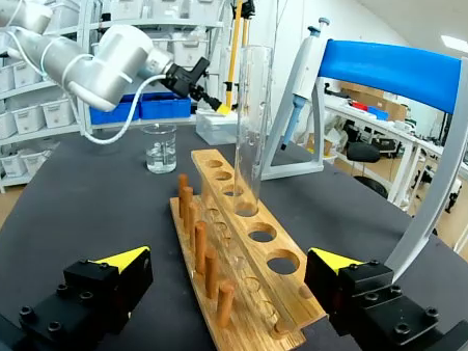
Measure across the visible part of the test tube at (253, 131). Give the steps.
Physical span ≈ 2.0 cm
Edge pixels: (238, 130), (266, 132)
Span in the image = √((266 - 238)² + (132 - 130)²) = 28 px
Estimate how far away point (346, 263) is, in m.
0.078
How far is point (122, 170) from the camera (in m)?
0.402
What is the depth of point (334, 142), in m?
2.548
